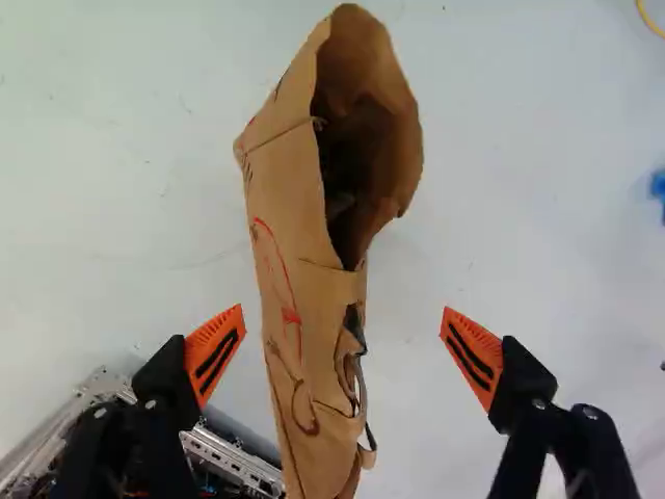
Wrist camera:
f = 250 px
- Does point [431, 41] appear deeper in the image than point [413, 386]?
= no
- Report the point-to-point distance between point [78, 120] and point [547, 416]. Report lengths in centimeters.
= 63.8
- Camera distance of point [239, 424]? Report lengths in centimeters.
= 58.3
- Which of point [248, 142] and point [547, 416] is the camera farther from?
= point [248, 142]
- How far away from the viewer does point [335, 347] sit? Report lengths in centimeters.
= 15.3
